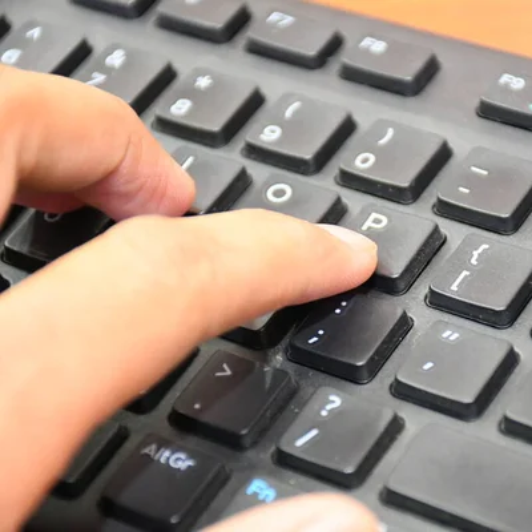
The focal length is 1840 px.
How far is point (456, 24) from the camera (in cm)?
34.3
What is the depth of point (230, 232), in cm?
27.7
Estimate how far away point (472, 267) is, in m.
0.276
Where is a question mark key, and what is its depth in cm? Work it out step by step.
Pixel: (338, 438)
Edges: (275, 454), (403, 422)
Size in pixels = √((403 − 275)² + (454 − 422)²) = 132 px
Actual size ≈ 1.9 cm
Distance from the camera = focal length × actual size / size in pixels = 1840 × 1.9 / 132 = 26.5 cm
